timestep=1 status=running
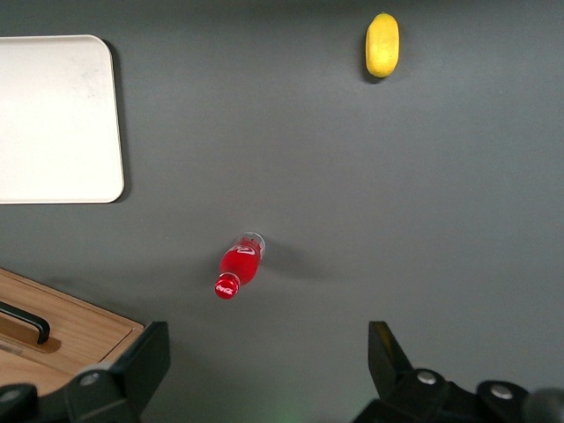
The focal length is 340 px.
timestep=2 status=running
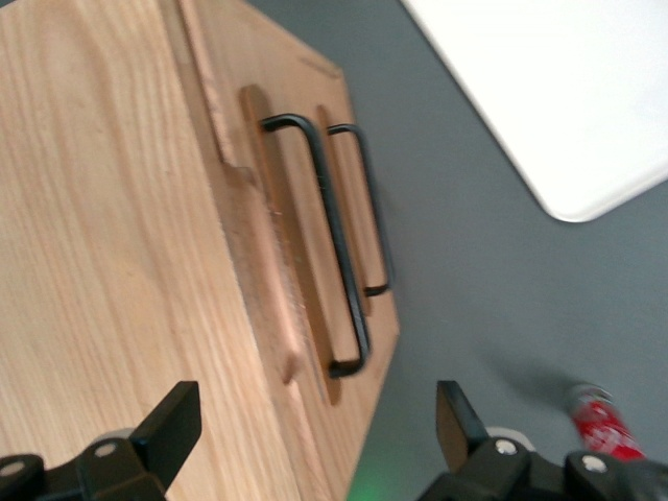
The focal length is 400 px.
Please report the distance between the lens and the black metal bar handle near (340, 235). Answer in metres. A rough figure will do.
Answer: 0.24m, roughly.
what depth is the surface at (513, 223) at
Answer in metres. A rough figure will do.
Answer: Close to 0.47m.
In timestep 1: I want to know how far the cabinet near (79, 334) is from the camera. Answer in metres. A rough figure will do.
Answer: Around 0.55m.
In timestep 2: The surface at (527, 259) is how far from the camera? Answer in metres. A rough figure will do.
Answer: Roughly 0.48m.
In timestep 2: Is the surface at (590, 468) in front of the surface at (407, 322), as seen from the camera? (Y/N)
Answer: Y
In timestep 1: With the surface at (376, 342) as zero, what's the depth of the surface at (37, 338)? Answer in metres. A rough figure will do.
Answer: About 0.38m.
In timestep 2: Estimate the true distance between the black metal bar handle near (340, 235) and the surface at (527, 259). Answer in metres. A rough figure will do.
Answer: They're about 0.33m apart.
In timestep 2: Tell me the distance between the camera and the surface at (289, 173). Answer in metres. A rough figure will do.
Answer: Depth: 0.25m.
